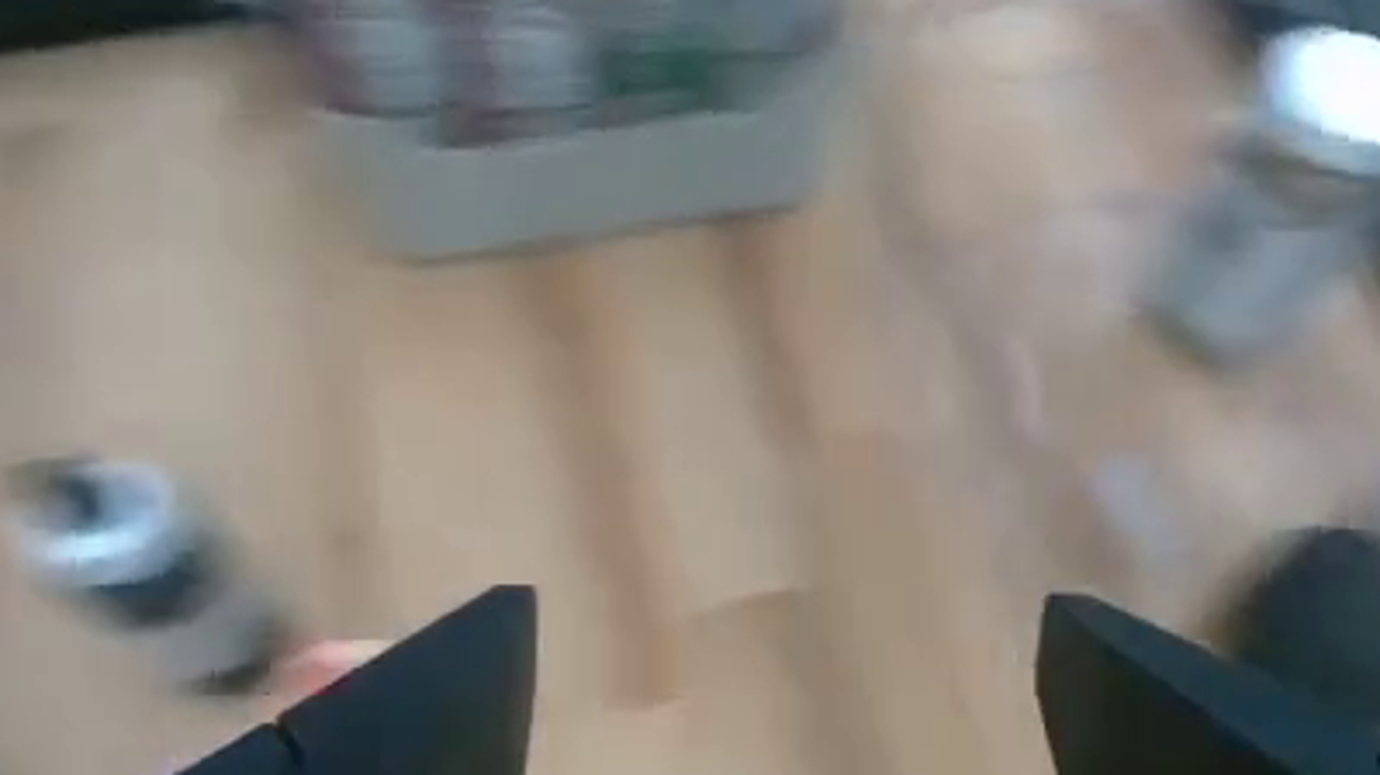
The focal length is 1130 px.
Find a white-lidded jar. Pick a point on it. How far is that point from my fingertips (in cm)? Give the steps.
Where the fingertips would meet: at (812, 630), depth: about 10.9 cm
White-lidded jar: at (1354, 108), depth: about 30.7 cm
Forward = object depth - fingertip depth = 30.7 - 10.9 = 19.8 cm
Right of the fingertips: about 16.9 cm
Down from the fingertips: about -10.9 cm
Total distance = sqrt(forward^2 + right^2 + down^2) = sqrt(19.8^2 + 16.9^2 + (-10.9)^2) = 28.2 cm
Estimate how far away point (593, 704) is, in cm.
33.7
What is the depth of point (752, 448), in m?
0.381
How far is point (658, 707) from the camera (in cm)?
33.6
